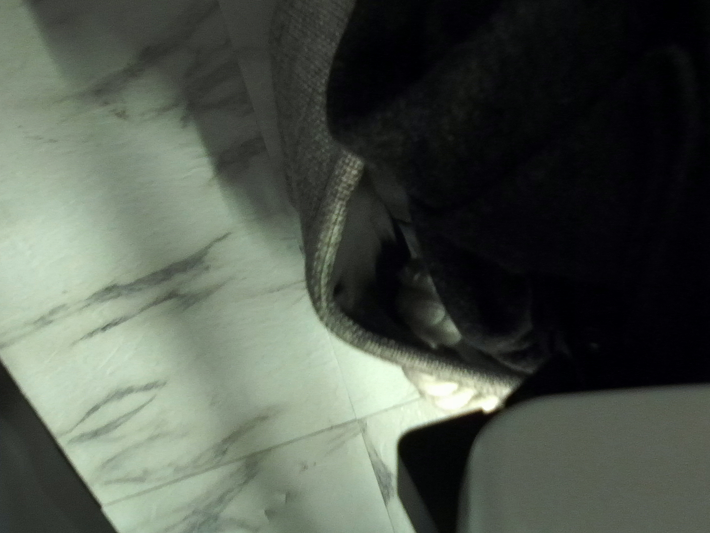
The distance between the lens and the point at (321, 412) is 32.0 centimeters.
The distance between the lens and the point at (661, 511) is 6.2 centimeters.
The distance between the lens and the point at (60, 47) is 22.9 centimeters.
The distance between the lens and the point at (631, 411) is 7.5 centimeters.
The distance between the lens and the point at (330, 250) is 16.1 centimeters.
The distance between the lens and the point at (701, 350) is 10.6 centimeters.
